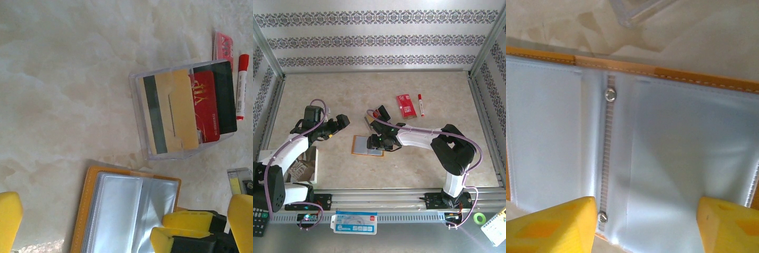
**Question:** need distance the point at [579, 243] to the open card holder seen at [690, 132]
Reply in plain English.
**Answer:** A string stretched from the point at [579, 243] to the open card holder seen at [690, 132] would measure 5.8 cm.

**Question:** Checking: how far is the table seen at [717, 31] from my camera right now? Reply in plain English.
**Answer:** The table seen at [717, 31] lies at roughly 7.7 cm from the camera.

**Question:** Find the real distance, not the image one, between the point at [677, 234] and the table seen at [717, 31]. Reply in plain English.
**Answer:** The distance separating the point at [677, 234] and the table seen at [717, 31] is roughly 8.9 cm.

